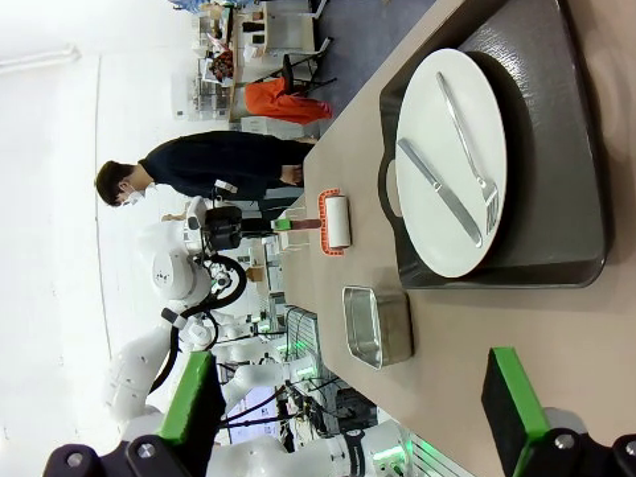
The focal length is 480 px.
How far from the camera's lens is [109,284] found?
416.1 cm

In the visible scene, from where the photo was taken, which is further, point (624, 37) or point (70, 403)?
point (70, 403)

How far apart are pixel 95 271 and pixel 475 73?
4.323 m

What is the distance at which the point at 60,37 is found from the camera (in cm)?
396.4

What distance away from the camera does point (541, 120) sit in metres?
0.380

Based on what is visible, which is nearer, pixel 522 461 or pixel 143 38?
pixel 522 461

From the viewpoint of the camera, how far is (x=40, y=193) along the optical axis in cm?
399.2

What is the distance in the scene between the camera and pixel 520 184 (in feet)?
1.380

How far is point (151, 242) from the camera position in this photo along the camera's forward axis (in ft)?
3.302

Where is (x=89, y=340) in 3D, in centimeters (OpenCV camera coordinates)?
(-213.9, 93.6, 403.9)

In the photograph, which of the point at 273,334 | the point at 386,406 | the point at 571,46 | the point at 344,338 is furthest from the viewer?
the point at 273,334

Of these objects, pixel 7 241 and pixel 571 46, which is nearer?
pixel 571 46

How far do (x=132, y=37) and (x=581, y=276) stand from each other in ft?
16.073

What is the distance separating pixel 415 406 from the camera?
708mm

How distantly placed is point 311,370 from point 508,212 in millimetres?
1906

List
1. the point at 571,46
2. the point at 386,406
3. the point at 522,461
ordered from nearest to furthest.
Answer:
the point at 522,461, the point at 571,46, the point at 386,406

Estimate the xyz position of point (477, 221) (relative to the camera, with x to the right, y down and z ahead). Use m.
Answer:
(0.167, -0.018, 0.479)

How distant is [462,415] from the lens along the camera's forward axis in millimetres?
567

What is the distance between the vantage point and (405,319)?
690 mm

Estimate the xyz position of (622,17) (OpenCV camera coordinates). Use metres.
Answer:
(0.219, -0.164, 0.273)

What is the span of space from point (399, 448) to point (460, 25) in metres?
1.005

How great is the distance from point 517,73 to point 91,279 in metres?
4.387

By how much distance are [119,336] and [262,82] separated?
265.7 cm
